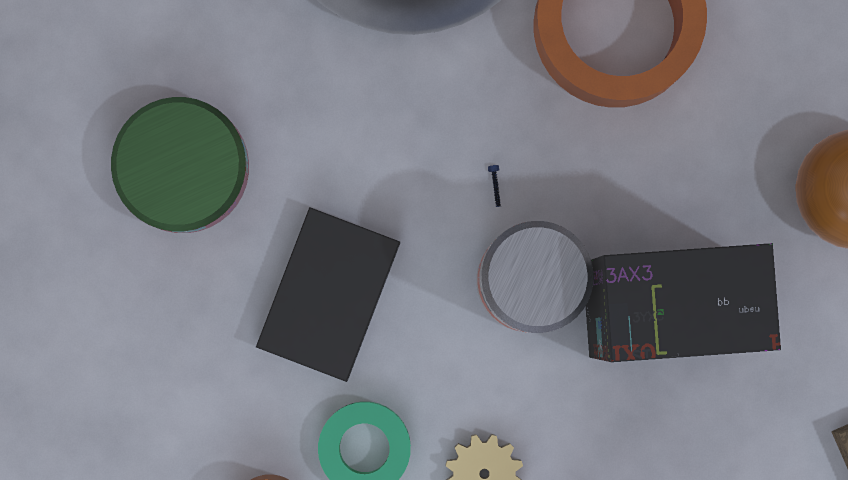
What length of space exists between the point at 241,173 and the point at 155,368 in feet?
0.458

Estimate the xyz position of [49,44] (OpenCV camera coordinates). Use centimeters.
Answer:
(-24.1, -12.6, 137.8)

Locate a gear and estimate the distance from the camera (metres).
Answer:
(484, 459), 1.351 metres

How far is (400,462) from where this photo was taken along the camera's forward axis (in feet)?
4.425

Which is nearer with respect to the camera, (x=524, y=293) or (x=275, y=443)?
(x=524, y=293)

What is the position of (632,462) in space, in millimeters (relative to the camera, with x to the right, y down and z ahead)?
(134, 142, 1368)

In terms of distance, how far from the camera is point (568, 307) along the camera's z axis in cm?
125.0

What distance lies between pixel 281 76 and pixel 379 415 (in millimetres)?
227

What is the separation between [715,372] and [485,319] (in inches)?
5.96

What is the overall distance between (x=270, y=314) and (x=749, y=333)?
0.313m

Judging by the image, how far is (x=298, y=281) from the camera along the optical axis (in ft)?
4.424

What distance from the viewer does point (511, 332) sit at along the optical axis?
137.1 centimetres

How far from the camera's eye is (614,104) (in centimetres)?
135.7

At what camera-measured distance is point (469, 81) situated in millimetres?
1377

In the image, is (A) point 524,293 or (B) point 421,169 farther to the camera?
(B) point 421,169

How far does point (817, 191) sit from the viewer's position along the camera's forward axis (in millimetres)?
1317

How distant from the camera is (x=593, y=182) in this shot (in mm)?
1375
